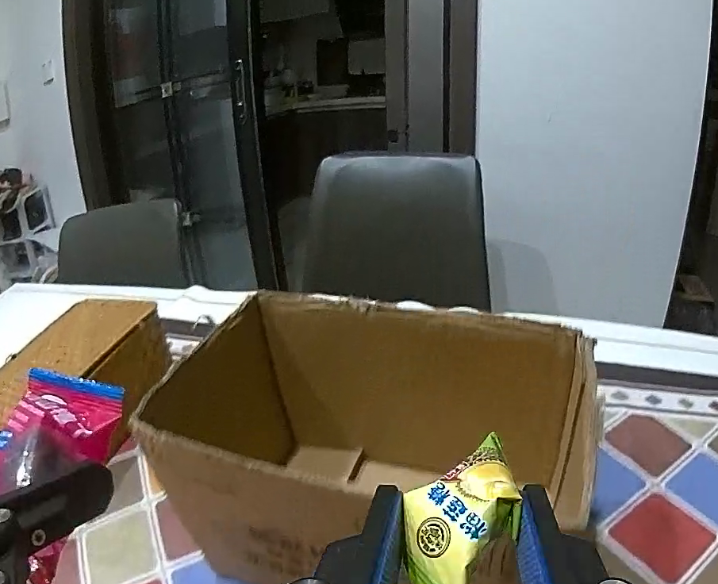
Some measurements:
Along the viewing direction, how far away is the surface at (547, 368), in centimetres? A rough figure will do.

28 cm

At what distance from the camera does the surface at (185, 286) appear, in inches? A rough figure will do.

35 in

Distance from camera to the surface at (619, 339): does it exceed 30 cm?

Yep

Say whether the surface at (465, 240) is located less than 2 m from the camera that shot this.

Yep

